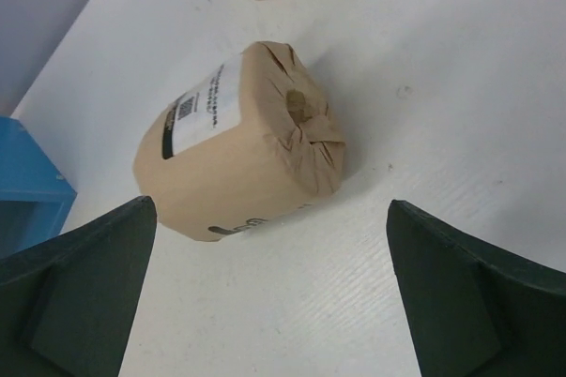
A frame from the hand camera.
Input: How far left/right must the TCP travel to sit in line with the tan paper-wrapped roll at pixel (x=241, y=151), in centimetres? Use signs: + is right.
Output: -1.7
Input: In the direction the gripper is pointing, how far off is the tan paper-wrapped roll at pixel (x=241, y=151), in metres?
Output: 0.066
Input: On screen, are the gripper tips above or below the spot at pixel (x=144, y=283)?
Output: above
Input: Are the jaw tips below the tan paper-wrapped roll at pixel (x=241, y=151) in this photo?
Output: yes
